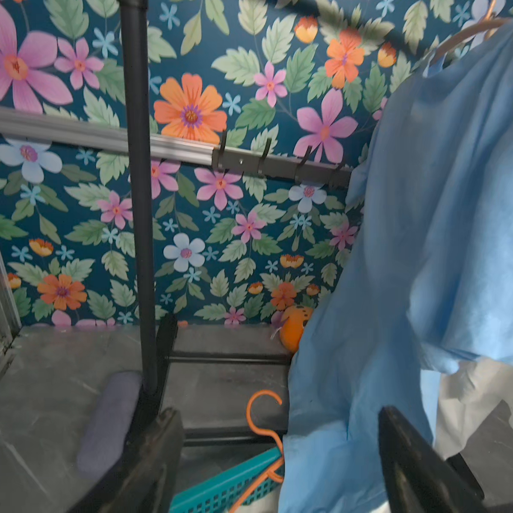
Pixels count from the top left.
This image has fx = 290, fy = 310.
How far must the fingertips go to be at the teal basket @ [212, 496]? 34.5 centimeters.
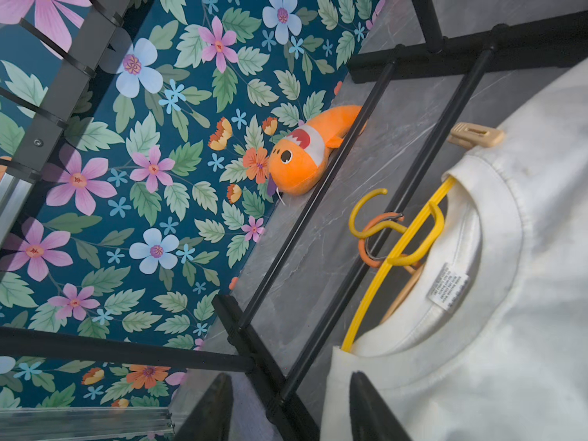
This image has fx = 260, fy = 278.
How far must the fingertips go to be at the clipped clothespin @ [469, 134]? 25.2 centimeters.
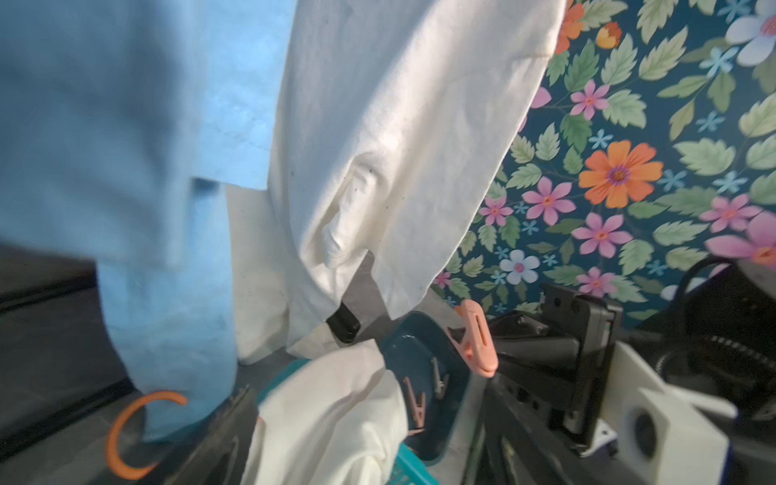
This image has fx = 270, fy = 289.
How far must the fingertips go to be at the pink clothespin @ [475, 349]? 11.1 centimeters.
